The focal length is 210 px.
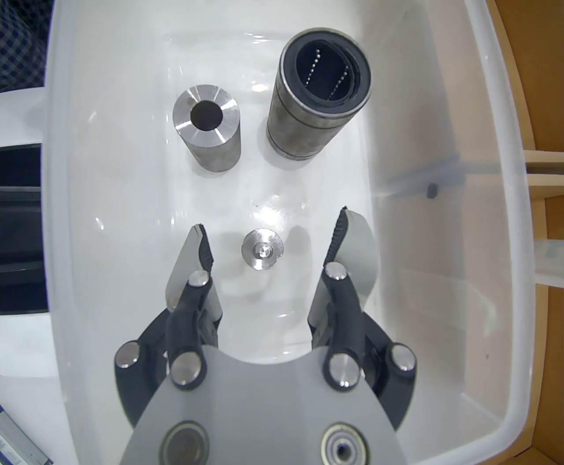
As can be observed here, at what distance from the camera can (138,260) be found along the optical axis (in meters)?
0.160

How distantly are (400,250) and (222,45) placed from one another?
0.740 feet

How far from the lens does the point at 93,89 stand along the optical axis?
5.90 inches

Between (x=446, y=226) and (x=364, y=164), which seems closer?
(x=446, y=226)

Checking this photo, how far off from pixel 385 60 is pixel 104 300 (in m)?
0.290

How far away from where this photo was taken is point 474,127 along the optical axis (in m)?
0.100

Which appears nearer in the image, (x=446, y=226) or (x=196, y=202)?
(x=446, y=226)

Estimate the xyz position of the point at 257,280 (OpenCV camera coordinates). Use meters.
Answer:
(-0.014, 0.048, 0.174)

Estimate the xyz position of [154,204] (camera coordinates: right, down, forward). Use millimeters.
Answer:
(-92, -13, 162)

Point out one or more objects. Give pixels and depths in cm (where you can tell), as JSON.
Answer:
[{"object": "small bolt", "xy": [262, 250], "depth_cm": 12.8}, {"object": "shorter shiny tube", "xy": [206, 127], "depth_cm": 12.9}, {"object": "clear tub", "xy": [498, 220]}, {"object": "big dark-rimmed tube", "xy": [319, 94]}]

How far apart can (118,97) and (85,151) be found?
49mm

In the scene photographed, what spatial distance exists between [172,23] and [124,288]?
21.3 cm

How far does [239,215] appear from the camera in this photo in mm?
172

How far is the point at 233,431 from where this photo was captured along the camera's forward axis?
0.152ft

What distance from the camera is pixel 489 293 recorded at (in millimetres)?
99

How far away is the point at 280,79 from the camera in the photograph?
106mm

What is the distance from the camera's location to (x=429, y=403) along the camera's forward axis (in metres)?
0.139

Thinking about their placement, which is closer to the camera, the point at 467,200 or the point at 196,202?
the point at 467,200
